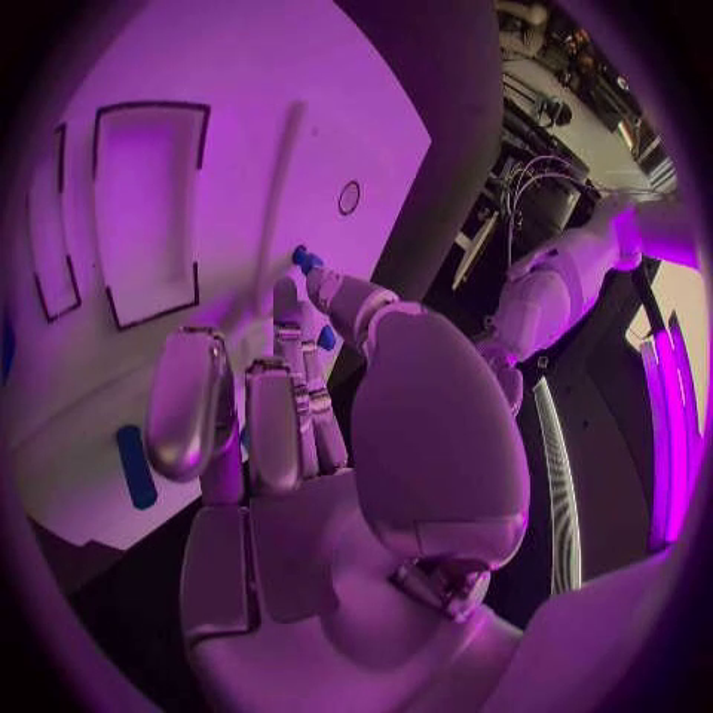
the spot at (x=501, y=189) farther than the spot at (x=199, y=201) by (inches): 30.5
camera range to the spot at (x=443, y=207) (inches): 11.2
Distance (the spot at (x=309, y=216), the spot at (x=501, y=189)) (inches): 54.6
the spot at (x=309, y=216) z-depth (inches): 4.5
